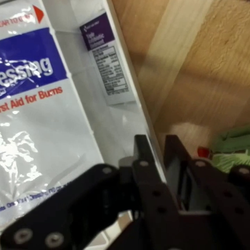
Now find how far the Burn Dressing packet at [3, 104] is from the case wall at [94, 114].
6.0 centimetres
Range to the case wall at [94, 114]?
17.7 centimetres
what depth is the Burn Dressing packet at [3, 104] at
16.1 centimetres
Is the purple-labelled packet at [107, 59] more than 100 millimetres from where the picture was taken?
yes
